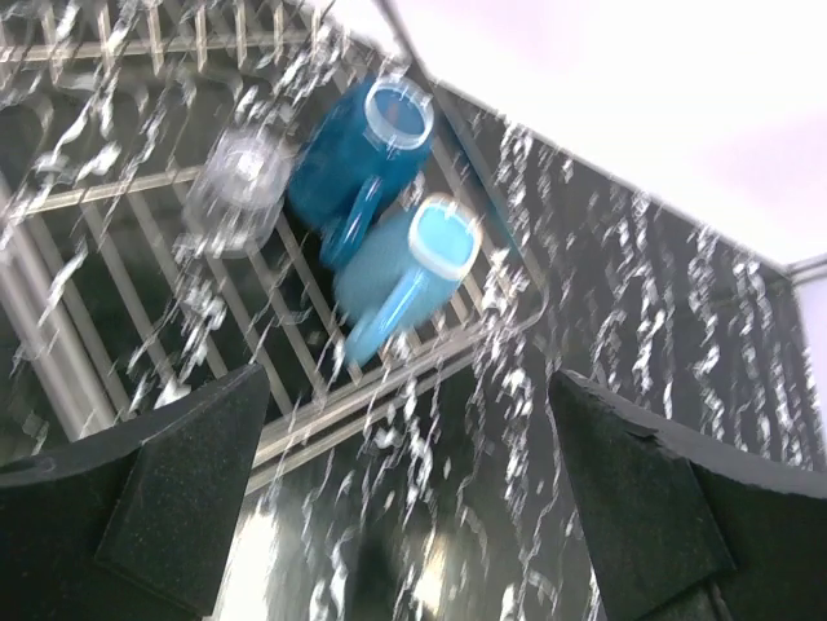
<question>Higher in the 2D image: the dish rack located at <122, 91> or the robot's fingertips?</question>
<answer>The dish rack located at <122, 91></answer>
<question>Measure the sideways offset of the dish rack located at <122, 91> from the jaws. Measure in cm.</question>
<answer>Left: 23 cm</answer>
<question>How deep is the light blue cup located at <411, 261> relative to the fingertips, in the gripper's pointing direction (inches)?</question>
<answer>6 in</answer>
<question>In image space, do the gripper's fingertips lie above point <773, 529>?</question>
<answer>Yes</answer>
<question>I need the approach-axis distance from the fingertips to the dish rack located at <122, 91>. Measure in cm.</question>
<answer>30 cm</answer>
